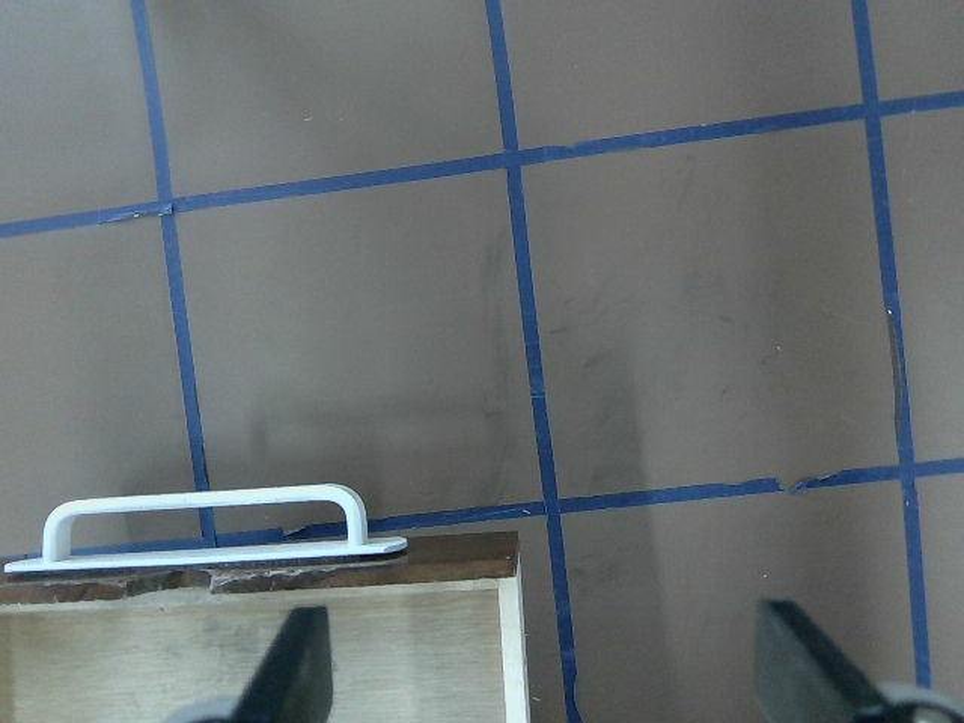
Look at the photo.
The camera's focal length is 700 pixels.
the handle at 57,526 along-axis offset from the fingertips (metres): 0.191
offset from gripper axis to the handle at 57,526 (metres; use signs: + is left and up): [0.230, -0.043]
